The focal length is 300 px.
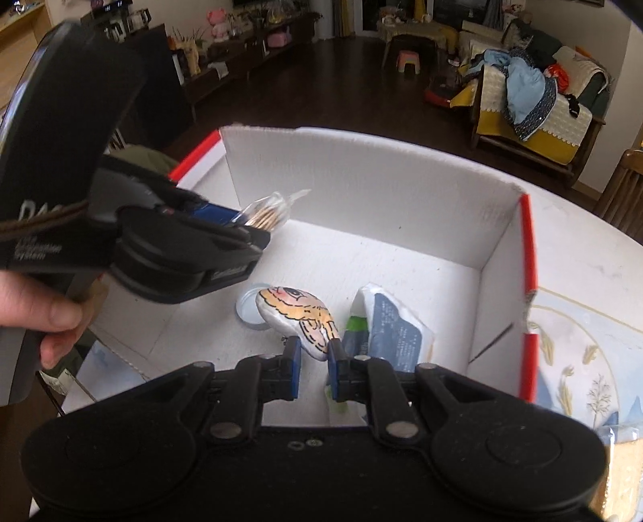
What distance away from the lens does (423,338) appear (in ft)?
0.71

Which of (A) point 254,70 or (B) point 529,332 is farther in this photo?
(A) point 254,70

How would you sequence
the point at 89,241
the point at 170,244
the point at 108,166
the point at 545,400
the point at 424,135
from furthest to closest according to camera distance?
the point at 424,135
the point at 545,400
the point at 108,166
the point at 170,244
the point at 89,241

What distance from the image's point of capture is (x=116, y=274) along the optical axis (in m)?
0.09

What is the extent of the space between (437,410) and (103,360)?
1.005ft

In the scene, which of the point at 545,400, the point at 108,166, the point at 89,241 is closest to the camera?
the point at 89,241

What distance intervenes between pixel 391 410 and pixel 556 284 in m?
0.31

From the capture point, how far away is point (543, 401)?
0.625ft

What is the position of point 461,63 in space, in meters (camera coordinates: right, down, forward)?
(1.194, -1.741, 1.782)

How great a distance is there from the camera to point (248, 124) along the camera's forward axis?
185.2cm

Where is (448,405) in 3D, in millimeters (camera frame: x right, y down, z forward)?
(32, 32, 63)

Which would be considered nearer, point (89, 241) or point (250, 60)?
point (89, 241)

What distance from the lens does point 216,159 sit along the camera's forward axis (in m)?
0.25

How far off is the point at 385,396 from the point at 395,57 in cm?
344.5

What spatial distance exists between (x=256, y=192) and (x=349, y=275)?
13.2 cm

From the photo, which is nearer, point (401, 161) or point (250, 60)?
point (401, 161)

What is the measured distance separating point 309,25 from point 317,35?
0.30m

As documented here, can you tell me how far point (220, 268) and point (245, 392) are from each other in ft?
0.19

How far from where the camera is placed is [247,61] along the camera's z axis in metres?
2.25

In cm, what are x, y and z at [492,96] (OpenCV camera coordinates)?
(94.7, -95.4, 118.5)

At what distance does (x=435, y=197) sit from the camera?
0.23 metres

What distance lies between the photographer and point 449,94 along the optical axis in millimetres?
1794

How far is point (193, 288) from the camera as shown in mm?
107
